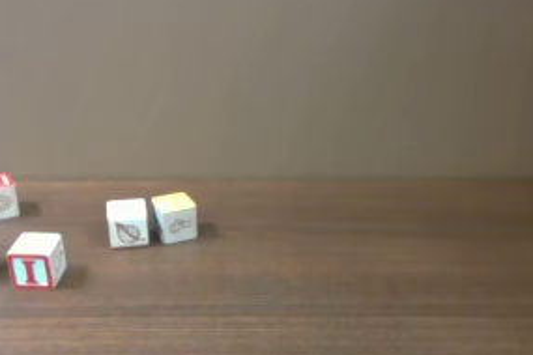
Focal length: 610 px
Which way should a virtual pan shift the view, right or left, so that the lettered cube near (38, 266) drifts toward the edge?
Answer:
right
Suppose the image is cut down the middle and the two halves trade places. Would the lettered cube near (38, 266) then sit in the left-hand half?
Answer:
no
